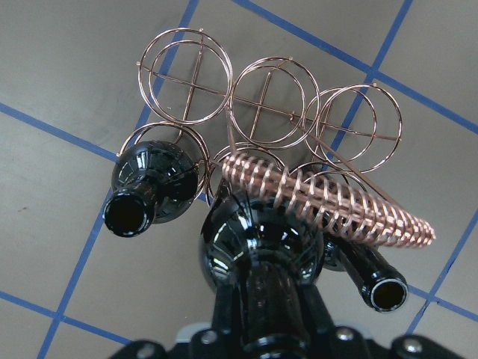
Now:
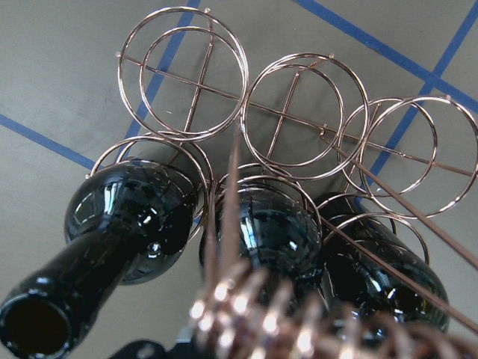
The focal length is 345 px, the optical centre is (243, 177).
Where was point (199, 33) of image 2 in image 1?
[191, 44]
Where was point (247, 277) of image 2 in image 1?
moved
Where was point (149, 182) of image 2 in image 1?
[167, 150]
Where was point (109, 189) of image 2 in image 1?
[139, 156]
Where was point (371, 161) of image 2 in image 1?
[331, 139]
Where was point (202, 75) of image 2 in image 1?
[195, 77]
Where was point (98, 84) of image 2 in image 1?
[111, 88]
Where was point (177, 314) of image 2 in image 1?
[183, 275]
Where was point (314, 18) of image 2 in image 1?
[278, 29]
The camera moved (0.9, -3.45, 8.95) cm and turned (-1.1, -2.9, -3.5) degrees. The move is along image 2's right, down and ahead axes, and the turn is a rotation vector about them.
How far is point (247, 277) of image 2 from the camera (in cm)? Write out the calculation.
Match in image 1: it moved, so can't triangulate
Depth by eye ≈ 15.0 cm
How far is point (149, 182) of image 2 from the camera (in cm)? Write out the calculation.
Match in image 1: (167, 150)
Lens distortion: small
With the camera's turn undone = (167, 150) rotated by (1.1, 2.9, 3.5) degrees = (187, 140)
Disparity in y = 140 − 182 = -42 px
Pixels from centre = 140 − 177 = -37 px
Depth = (focal length × move down − pixels from centre × move ahead) / disparity = (345 × (-3.45) − (-37) × 8.95) / (-42) = (-1190.25 − (-331.15)) / (-42) = -859.1 / (-42) = 20.5 cm
